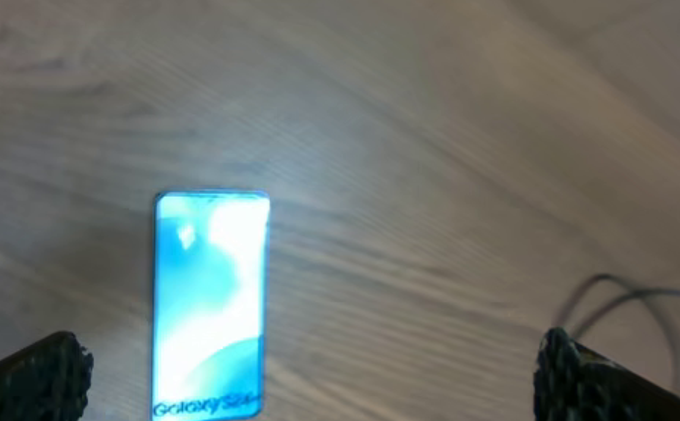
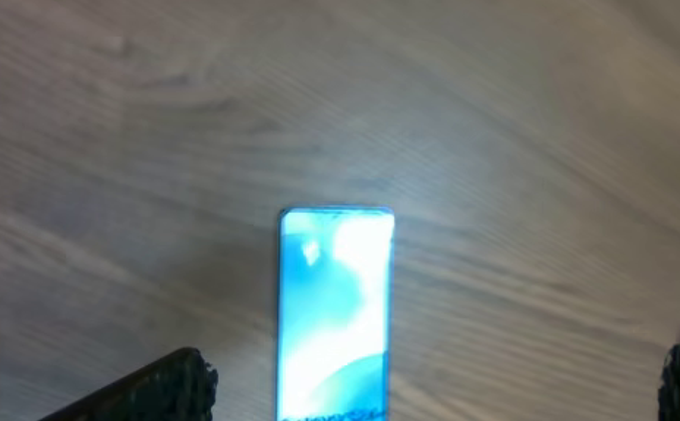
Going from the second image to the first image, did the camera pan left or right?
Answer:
right
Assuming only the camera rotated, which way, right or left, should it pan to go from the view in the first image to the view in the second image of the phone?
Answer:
left
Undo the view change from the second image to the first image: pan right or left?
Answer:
left
